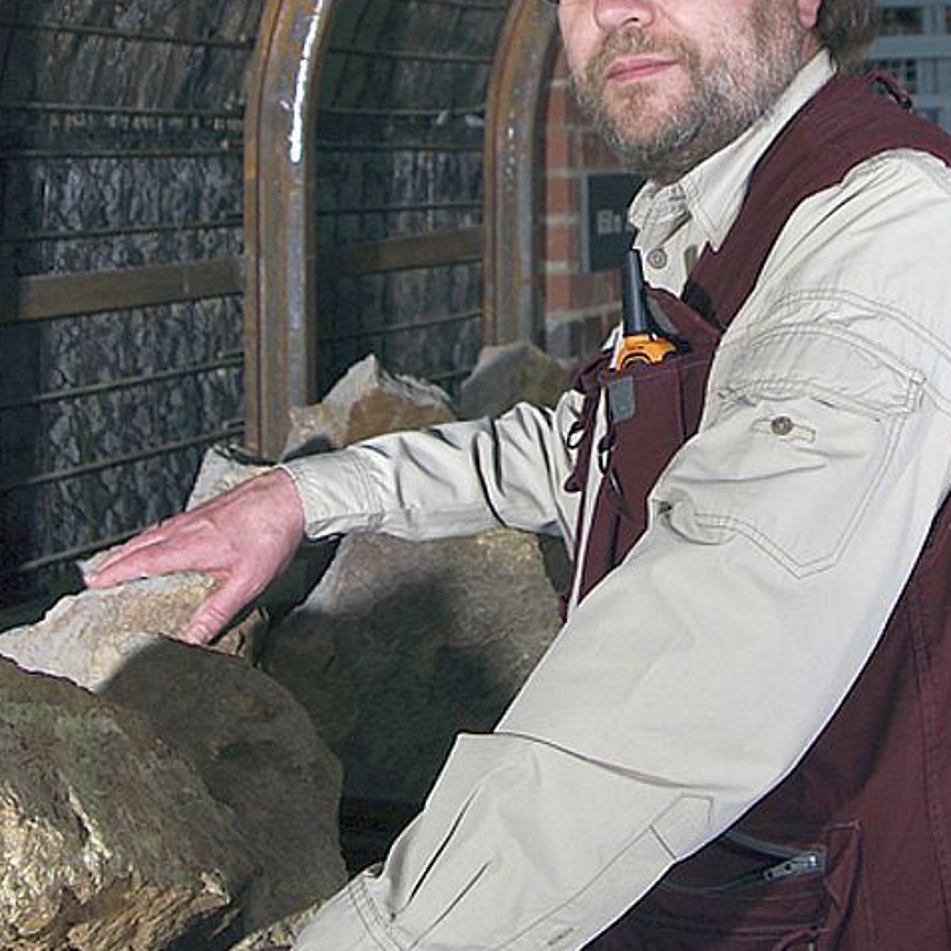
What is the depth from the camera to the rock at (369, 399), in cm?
387.9
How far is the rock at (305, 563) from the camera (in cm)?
326.6
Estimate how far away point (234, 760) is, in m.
2.359
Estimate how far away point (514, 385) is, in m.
4.797
